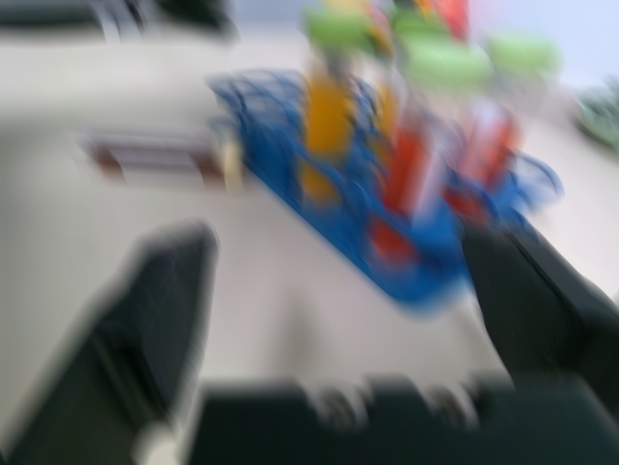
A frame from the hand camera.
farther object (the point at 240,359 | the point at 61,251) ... point at 61,251
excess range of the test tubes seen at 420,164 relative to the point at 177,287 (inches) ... 4
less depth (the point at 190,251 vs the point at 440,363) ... point at 190,251
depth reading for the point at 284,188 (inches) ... 10
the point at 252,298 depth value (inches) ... 8
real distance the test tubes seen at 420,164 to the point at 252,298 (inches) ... 4
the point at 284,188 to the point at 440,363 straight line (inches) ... 6
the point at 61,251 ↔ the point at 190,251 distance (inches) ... 6
